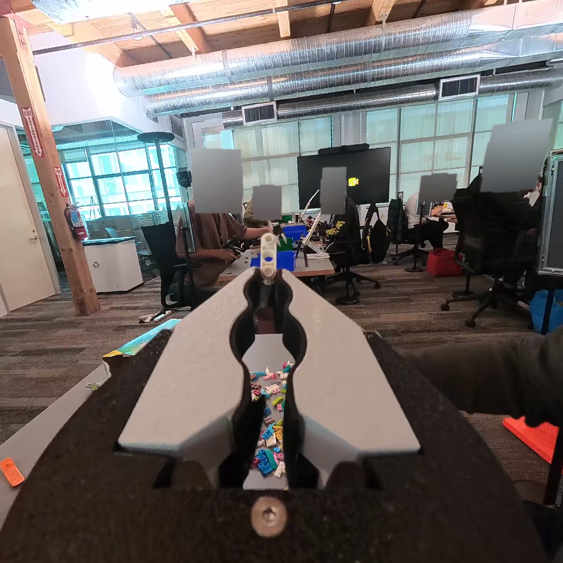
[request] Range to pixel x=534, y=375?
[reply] 38 cm
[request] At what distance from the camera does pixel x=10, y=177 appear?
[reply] 411 cm
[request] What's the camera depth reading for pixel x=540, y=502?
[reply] 102 cm
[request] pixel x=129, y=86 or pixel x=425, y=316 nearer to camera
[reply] Pixel x=425, y=316
